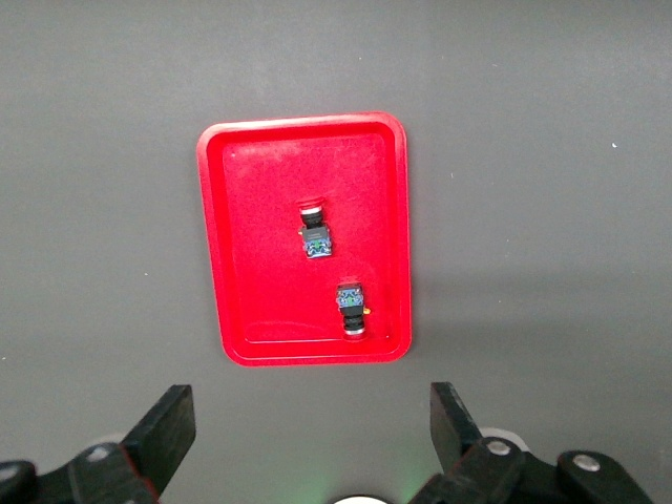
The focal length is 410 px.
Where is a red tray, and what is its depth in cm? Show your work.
Position in the image: (265, 168)
Edges: (300, 119), (312, 362)
Span in the image = sqrt((312 - 300)**2 + (362 - 119)**2) = 243 px
Actual span ~ 32.9 cm
Distance = focal length * actual span / span in the image = 410 * 32.9 / 243 = 55.5 cm
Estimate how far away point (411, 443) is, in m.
0.62
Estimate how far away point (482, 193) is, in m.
0.54
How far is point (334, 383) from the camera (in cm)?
60.8
